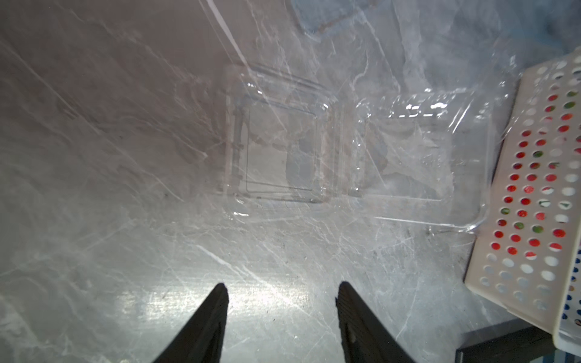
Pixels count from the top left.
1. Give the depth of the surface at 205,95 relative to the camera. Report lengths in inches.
6 in.
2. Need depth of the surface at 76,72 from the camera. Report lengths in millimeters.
131 mm.
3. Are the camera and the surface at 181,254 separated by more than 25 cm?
No.
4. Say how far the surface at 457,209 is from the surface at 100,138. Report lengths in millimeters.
378 mm.
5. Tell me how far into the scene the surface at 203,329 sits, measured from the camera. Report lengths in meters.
0.06 m.
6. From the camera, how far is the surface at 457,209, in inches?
10 in.
